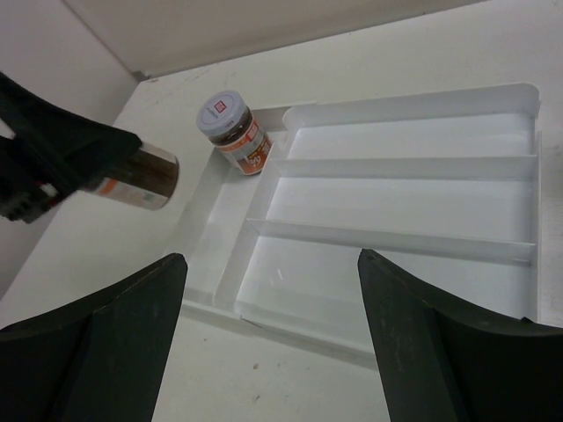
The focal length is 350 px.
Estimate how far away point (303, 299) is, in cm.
33.7
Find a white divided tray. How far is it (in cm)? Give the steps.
Position in the image: (425, 179)
Edge pixels: (170, 246), (538, 210)
Size in pixels = sqrt((538 - 170)**2 + (246 - 210)**2) = 370 px
True size ~ 36.9 cm
Depth = focal length * true size / size in pixels = 350 * 36.9 / 370 = 34.9 cm
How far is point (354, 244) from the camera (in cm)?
34.3
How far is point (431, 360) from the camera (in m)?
0.076
